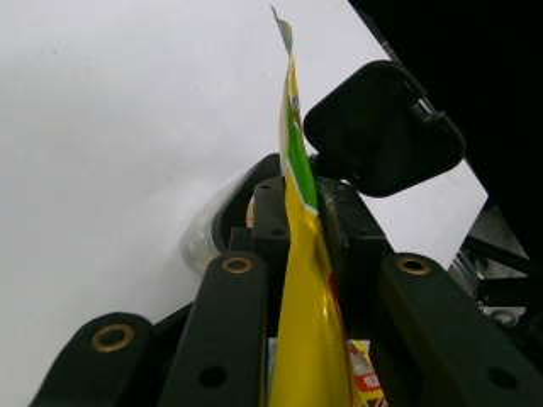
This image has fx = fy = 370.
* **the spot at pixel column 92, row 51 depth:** 26.6 centimetres.
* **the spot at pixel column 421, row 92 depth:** 18.2 centimetres.
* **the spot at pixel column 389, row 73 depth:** 17.9 centimetres.
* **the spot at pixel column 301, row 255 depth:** 8.5 centimetres.
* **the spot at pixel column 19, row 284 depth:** 21.5 centimetres.
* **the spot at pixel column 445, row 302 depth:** 6.4 centimetres.
